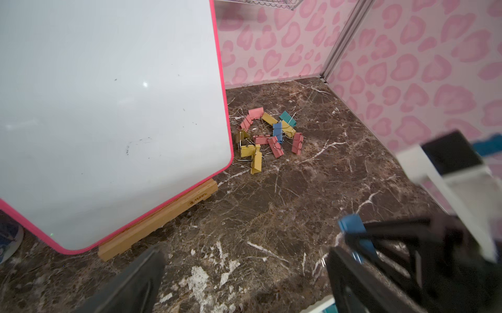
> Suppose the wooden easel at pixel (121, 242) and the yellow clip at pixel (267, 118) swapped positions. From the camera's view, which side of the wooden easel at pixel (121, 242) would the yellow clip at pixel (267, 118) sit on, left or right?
left
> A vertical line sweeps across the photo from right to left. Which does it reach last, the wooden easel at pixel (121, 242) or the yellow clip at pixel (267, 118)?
the wooden easel
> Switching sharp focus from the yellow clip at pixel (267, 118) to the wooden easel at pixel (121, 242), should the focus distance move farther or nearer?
nearer
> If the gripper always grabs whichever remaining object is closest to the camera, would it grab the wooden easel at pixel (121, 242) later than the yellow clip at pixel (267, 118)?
no
